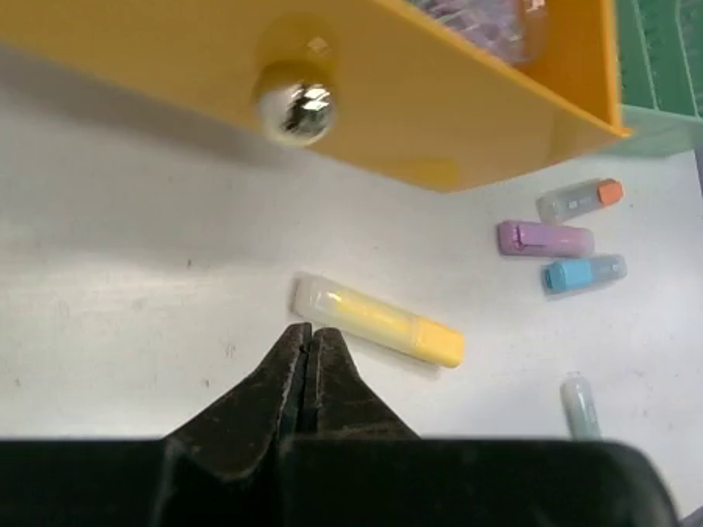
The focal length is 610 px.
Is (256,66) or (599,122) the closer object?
(256,66)

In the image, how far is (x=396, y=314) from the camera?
345mm

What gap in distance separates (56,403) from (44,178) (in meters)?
0.090

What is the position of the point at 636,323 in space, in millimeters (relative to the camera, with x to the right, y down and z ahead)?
(264, 56, 570)

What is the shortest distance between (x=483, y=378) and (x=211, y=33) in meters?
0.322

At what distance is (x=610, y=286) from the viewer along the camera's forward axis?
0.546 m

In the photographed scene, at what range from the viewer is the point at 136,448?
0.034 m

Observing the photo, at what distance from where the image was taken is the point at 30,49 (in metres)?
0.151

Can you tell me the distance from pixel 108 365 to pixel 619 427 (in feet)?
1.434

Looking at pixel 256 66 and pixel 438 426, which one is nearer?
pixel 256 66

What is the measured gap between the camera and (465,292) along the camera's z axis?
1.353ft

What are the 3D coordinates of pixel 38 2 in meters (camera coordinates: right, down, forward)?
(-0.070, -0.058, 0.135)

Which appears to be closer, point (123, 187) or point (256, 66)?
point (256, 66)

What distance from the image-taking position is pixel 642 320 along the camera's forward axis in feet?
1.897

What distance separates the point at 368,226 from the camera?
1.186ft

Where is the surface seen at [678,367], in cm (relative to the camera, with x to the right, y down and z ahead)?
(32.7, 10.4, 61.5)

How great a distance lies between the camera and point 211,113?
0.178 meters

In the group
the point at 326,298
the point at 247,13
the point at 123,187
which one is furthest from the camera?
the point at 326,298

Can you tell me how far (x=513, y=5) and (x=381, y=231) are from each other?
0.173 meters

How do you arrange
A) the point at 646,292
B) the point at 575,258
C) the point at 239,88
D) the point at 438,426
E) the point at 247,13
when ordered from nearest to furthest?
the point at 247,13 → the point at 239,88 → the point at 438,426 → the point at 575,258 → the point at 646,292

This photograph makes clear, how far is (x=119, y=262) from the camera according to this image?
0.261 m

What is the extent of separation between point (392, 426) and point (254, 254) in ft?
0.757

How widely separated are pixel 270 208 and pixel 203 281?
56 millimetres
